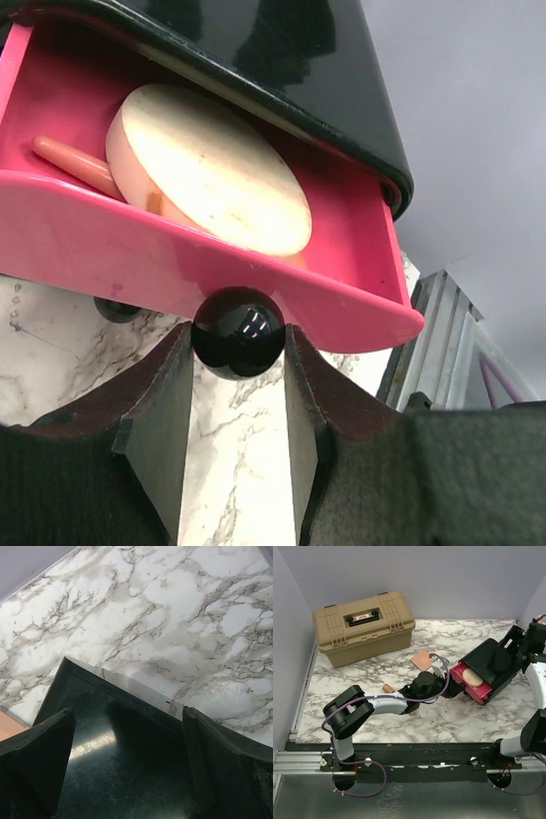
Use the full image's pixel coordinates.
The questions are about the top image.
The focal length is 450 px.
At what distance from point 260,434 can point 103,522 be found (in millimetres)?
268

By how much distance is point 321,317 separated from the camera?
0.556 feet

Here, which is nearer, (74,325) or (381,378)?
(74,325)

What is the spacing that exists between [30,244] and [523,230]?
1.790 ft

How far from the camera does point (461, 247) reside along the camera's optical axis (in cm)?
57.3

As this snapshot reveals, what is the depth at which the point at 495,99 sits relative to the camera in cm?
46.5

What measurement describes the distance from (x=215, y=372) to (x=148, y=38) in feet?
0.34

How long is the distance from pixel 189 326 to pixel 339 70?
137mm

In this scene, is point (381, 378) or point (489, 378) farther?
point (489, 378)

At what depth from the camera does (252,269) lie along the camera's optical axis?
0.449 ft

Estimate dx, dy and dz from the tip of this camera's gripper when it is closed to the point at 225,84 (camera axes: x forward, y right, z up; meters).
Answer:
(0.001, -0.005, 0.084)

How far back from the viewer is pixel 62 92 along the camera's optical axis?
16.1 cm

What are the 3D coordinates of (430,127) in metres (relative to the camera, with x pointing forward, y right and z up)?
(0.508, 0.177, 0.165)

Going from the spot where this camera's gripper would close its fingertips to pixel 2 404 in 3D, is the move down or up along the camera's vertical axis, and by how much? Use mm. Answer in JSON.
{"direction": "down", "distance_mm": 48}

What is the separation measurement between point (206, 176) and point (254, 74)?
1.54 inches

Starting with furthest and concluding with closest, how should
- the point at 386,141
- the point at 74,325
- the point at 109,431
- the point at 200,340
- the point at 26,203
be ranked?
the point at 74,325
the point at 386,141
the point at 200,340
the point at 26,203
the point at 109,431

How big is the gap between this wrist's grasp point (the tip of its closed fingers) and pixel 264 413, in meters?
0.20

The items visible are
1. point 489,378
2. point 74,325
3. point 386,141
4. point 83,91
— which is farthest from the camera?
point 489,378

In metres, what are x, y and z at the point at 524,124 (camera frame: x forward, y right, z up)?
(0.467, 0.261, 0.154)

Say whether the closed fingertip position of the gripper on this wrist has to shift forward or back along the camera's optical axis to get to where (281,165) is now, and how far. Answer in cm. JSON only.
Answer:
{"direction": "forward", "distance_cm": 5.0}

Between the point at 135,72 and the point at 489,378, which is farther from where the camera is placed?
the point at 489,378

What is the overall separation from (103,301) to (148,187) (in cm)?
12.4

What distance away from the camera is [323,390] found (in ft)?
0.29

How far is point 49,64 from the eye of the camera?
161 mm

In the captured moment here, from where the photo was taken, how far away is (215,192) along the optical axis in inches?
6.28

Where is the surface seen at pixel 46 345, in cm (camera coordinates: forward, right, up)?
(25.0, -13.1, -4.2)

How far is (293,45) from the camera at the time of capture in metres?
0.18
